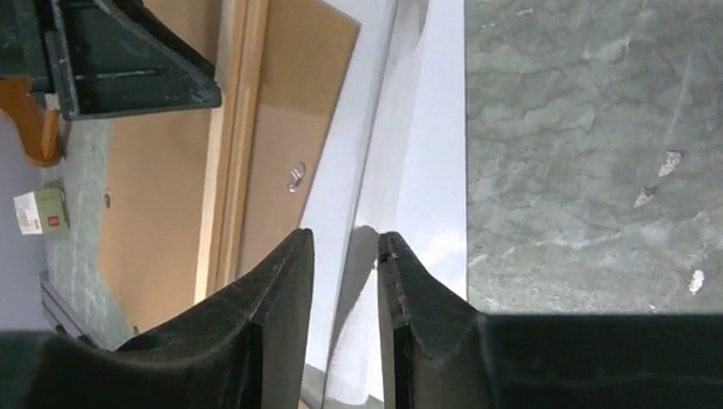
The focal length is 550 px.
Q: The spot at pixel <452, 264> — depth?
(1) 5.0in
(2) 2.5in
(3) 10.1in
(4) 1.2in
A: (3)
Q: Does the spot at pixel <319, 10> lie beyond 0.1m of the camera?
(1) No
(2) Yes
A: (2)
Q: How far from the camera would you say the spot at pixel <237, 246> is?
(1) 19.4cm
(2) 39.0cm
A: (2)
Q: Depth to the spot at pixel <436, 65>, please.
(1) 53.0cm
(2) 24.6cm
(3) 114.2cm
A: (2)
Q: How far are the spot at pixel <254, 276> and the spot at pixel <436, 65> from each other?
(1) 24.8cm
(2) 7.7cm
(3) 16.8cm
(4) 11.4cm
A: (3)
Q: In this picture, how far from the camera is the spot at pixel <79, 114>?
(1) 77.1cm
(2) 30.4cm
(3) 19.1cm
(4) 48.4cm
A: (2)
